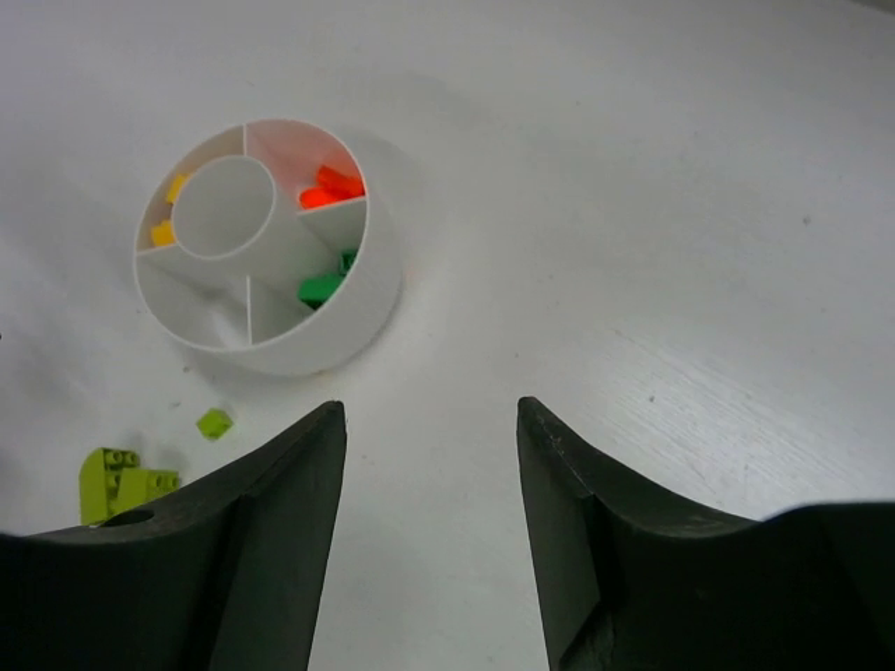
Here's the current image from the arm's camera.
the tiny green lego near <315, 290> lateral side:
Left.
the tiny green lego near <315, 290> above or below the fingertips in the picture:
Above.
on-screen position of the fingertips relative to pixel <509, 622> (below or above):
Above.
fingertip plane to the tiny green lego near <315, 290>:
149 millimetres.
